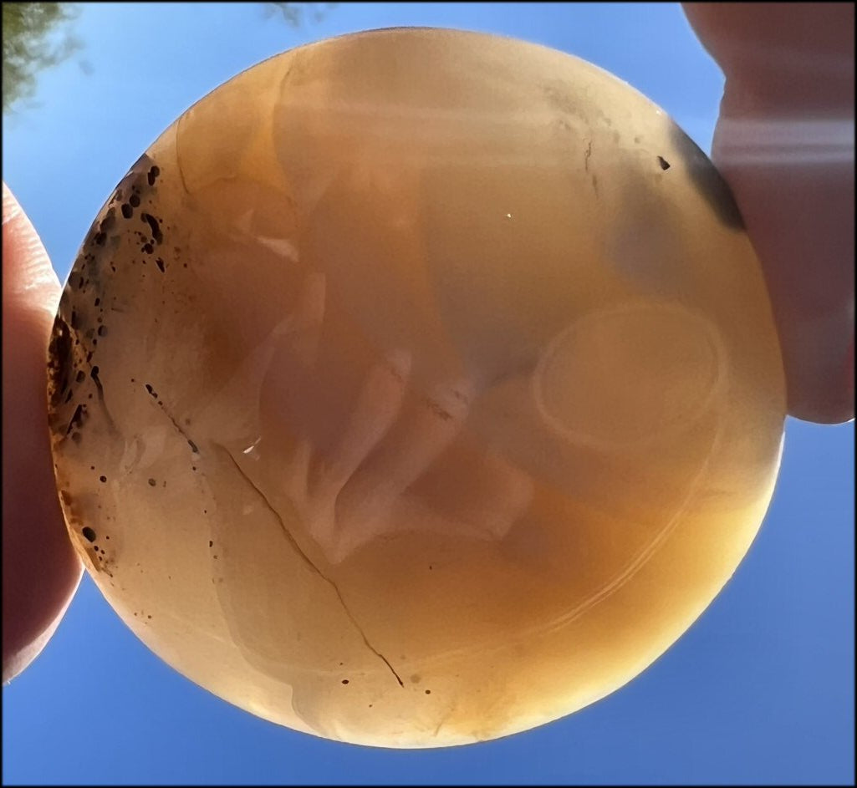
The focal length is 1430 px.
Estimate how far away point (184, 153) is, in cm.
8.2
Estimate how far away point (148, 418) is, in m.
0.079
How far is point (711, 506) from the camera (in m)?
0.080
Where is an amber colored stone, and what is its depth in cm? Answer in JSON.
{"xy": [414, 388], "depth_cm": 7.4}
